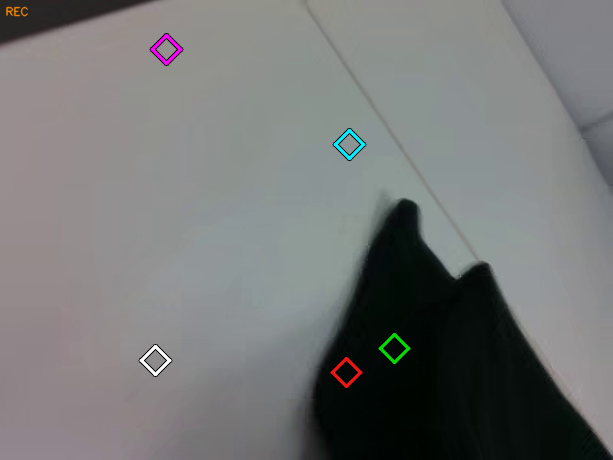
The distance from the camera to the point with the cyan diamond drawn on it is 30 cm.
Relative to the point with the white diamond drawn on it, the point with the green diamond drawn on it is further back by 9 cm.
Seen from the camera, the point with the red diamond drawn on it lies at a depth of 22 cm.
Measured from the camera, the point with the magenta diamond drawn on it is 22 cm away.
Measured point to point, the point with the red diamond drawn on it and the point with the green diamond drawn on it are 3 cm apart.
